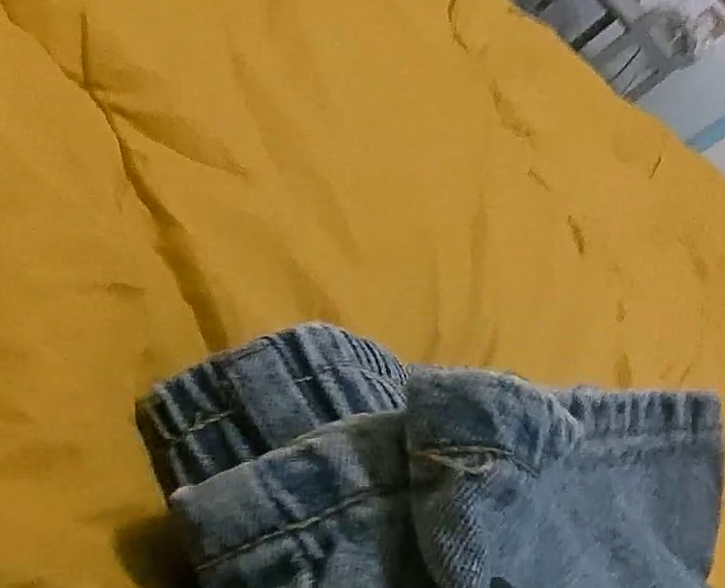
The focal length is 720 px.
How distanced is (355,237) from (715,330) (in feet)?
2.083

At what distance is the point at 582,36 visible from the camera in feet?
5.906

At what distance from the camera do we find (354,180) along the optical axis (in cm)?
29.3

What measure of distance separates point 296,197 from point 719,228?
956mm

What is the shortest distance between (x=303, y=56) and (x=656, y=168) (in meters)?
0.685

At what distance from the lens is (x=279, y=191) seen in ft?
0.794

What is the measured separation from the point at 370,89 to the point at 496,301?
4.73 inches

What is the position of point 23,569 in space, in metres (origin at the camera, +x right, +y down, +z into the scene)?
(-0.061, 0.047, 0.112)

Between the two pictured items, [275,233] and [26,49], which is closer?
[26,49]

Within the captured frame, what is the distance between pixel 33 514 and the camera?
12.0 centimetres

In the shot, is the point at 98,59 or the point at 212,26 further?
the point at 212,26

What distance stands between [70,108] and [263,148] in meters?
0.079

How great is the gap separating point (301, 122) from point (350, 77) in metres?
0.068

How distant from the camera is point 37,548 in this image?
117 millimetres

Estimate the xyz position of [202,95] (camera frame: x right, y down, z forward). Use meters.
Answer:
(-0.054, -0.069, 0.236)

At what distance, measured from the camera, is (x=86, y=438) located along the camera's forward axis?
13.8 centimetres

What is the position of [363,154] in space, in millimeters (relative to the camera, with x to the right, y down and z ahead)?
(0, -60, 308)

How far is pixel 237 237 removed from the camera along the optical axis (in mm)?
208

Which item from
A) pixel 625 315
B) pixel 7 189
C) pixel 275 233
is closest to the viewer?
pixel 7 189

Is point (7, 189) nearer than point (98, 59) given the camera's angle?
Yes

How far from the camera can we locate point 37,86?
176mm

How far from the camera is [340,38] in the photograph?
13.67 inches

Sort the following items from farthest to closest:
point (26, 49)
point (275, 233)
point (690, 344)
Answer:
point (690, 344)
point (275, 233)
point (26, 49)
